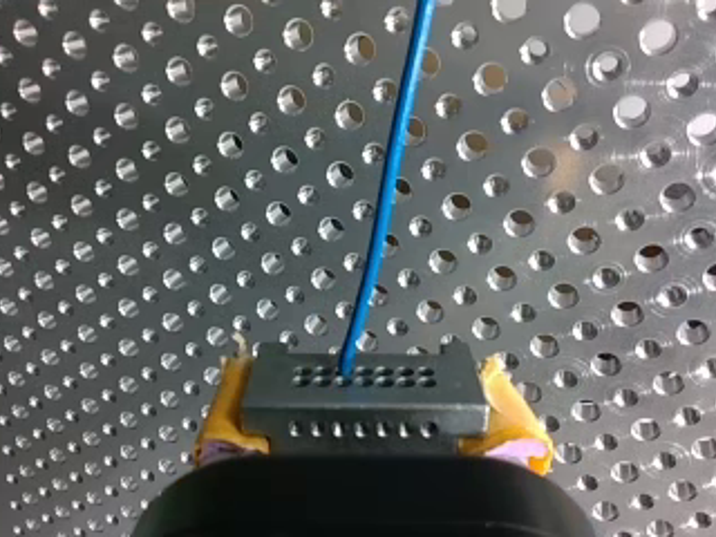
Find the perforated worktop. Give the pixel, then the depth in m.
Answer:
(636,258), 0.208 m

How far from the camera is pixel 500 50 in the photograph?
7.65 inches

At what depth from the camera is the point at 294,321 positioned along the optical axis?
10.06 inches

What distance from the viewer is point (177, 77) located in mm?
229

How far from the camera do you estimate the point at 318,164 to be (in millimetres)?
225

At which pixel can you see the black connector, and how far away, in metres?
(365, 390), 0.117 metres

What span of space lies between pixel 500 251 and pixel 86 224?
160 millimetres

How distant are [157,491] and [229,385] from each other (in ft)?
0.741

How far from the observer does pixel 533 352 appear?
0.231 metres

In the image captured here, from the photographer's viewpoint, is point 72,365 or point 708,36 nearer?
point 708,36

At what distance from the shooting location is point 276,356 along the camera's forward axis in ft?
0.426

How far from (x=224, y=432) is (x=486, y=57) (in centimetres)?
13.5

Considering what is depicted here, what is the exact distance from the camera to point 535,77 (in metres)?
0.195

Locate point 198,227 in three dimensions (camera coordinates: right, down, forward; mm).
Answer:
(-59, -15, 250)

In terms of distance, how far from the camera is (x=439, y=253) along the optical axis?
0.752 ft

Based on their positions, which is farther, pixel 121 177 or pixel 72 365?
pixel 72 365

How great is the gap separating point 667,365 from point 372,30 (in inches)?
5.56

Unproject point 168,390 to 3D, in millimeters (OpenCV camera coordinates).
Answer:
(-82, 53, 291)

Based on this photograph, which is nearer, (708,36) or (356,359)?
(356,359)
